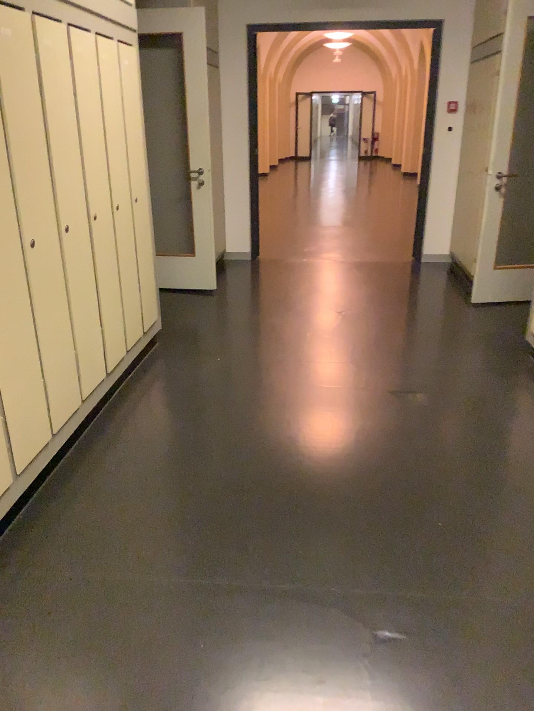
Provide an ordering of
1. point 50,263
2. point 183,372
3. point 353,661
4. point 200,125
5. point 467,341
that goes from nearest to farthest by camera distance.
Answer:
point 353,661
point 50,263
point 183,372
point 467,341
point 200,125

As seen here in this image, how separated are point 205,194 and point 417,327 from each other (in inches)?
81.0

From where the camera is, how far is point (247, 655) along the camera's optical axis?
1645mm

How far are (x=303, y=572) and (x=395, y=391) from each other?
147 centimetres

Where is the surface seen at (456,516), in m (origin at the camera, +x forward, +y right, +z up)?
(2.21, 0.72, -0.64)

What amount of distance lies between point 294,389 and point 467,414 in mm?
909

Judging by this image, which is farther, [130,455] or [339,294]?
[339,294]

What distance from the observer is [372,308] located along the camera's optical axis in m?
4.59

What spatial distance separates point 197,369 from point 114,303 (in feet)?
2.30

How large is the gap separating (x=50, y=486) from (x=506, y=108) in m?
3.89

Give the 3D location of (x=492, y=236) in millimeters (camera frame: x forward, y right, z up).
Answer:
(4500, 1729, 854)

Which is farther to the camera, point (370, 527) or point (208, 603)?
point (370, 527)

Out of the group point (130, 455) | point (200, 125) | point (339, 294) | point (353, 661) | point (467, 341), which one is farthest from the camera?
point (339, 294)

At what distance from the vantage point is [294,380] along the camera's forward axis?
11.0 feet

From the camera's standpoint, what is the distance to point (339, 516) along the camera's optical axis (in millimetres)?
2227

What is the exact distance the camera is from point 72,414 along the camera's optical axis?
2594 millimetres

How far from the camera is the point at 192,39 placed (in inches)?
175

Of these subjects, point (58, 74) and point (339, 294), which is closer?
point (58, 74)

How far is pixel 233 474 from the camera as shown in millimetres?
2488

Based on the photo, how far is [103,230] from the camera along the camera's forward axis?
287cm

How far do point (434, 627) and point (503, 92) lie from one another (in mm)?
3804

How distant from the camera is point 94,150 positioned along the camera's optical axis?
272 cm

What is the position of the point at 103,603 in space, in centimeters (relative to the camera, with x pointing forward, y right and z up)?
(183, -50, -79)
